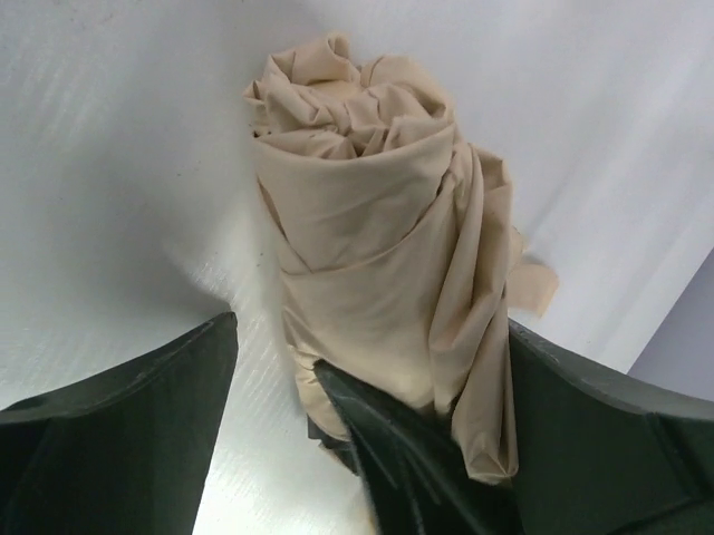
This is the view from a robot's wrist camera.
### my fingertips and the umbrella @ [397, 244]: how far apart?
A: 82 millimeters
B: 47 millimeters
B

